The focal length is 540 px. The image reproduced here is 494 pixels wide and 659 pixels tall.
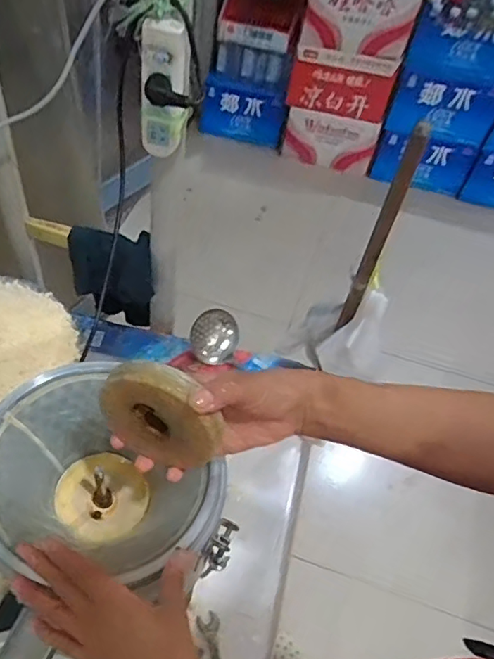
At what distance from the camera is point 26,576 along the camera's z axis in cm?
39.2

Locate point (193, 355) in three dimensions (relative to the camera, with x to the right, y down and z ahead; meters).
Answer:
(-0.120, 0.066, 1.102)

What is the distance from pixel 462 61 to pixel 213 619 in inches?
86.57

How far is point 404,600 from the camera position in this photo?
1.355 metres

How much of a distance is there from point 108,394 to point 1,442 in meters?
0.163

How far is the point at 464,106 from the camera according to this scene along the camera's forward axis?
239.1cm

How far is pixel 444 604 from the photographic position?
135.9 cm

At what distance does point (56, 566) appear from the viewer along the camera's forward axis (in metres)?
0.387

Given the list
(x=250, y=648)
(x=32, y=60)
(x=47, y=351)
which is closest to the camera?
(x=250, y=648)

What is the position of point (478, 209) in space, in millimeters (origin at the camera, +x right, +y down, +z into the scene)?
(924, -453, 2543)

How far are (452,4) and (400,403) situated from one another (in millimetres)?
2215

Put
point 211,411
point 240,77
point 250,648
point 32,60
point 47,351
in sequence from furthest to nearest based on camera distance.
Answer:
point 240,77
point 32,60
point 47,351
point 250,648
point 211,411

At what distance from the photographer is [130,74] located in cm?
77.8

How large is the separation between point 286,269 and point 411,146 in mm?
1553

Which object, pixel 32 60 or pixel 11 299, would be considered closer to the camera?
pixel 11 299

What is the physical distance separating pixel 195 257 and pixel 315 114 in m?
0.808

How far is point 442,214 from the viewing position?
252.7 cm

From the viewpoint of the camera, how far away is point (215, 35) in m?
2.378

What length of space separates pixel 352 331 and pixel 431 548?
79.5 cm

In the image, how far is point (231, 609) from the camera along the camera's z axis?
0.793 meters

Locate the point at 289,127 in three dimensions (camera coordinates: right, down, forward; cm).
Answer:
(14.6, -83.1, 256.5)

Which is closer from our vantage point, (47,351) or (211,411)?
(211,411)

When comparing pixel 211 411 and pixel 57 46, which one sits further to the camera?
pixel 57 46
